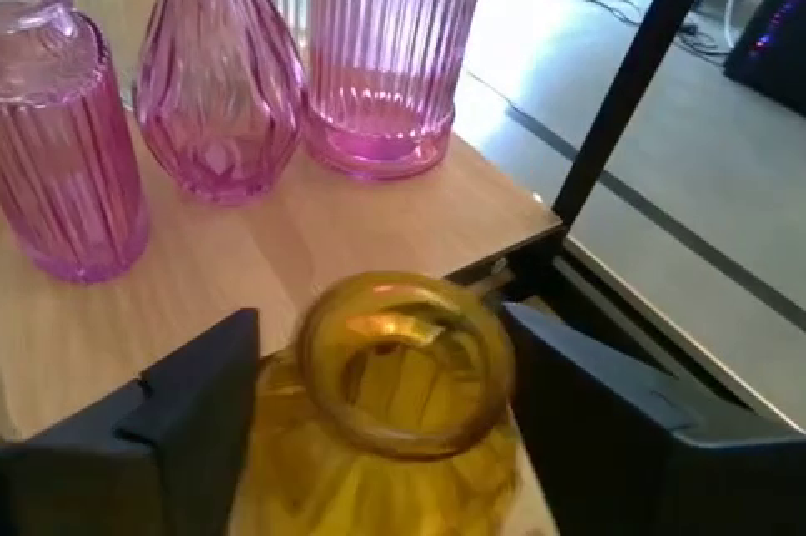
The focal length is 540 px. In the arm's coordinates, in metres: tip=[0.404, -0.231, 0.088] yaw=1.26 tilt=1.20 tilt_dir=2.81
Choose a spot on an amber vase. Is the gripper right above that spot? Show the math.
Amber vase: pixel (373, 421)
Going straight down, the gripper lands at: (382, 328)
Error right in the image ≈ -0.003 m
Error up in the image ≈ -0.022 m
Image right, in the arm's axes = (cos(yaw), sin(yaw)) = (cos(1.26), sin(1.26)) = (0.306, 0.952)
Image up, in the arm's axes = (-sin(yaw), cos(yaw)) = (-0.952, 0.306)
Move = error right × image right + error up × image up = -0.003 × (0.306, 0.952) + (-0.022) × (-0.952, 0.306) = (0.020, -0.010) m
Goal = tip + move = (0.404, -0.231) + (0.020, -0.010) = (0.424, -0.241) m
Length of the move = √(0.020² + (-0.010)²) = 0.022 m
Lined up (within 0.02 m)? 0.022 ≥ 0.02, so no
